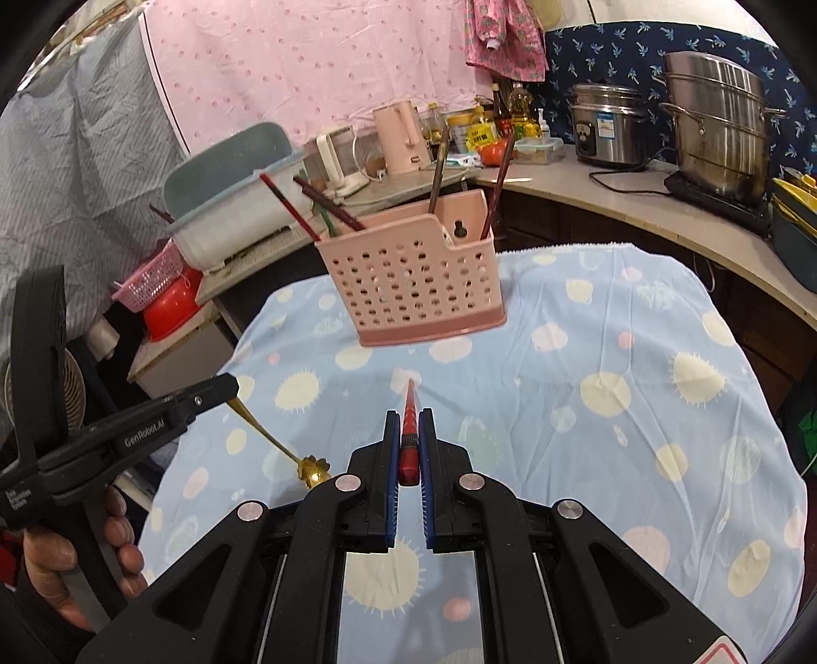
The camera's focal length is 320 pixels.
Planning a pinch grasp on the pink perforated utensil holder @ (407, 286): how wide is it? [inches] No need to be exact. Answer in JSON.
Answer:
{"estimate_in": 7}
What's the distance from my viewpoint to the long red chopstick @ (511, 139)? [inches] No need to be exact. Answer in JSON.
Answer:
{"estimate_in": 11}
